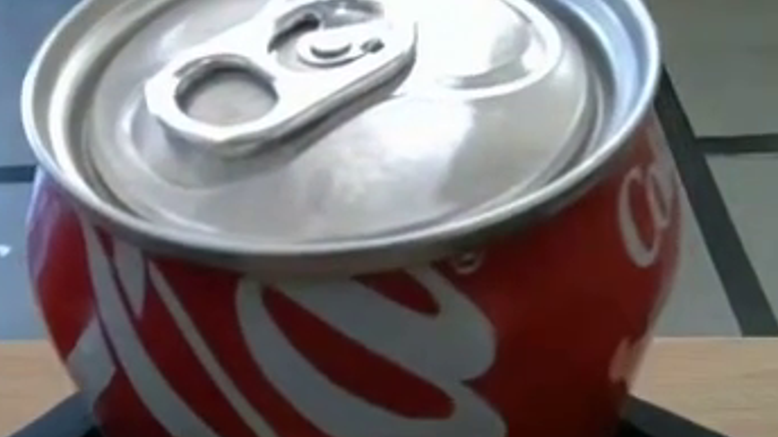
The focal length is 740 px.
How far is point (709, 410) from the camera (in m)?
0.175
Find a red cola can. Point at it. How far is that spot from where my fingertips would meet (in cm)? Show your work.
Where the fingertips would meet: pixel (375, 413), depth ≈ 10.9 cm
Red cola can: pixel (353, 209), depth ≈ 6.0 cm
Ahead = object depth - fingertip depth = 6.0 - 10.9 = -4.9 cm
Right of the fingertips ≈ -0.7 cm
Down from the fingertips ≈ -2.5 cm
Distance = sqrt(ahead^2 + right^2 + down^2) = sqrt((-4.9)^2 + (-0.7)^2 + (-2.5)^2) = 5.5 cm
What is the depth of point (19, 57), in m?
2.425
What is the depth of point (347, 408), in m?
0.061
